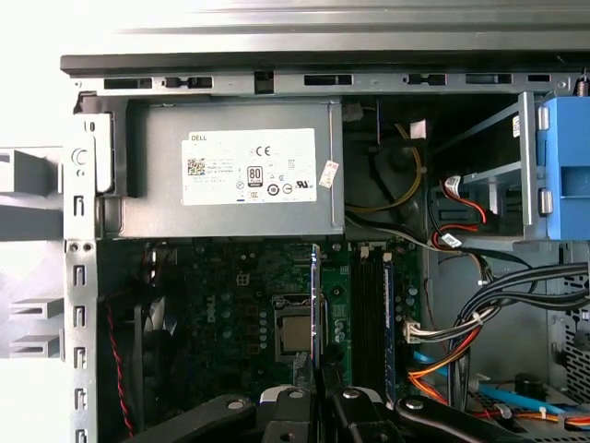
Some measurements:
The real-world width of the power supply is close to 8.0 cm.
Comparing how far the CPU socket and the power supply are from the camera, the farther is the CPU socket.
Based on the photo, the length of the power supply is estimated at 11.9 cm.
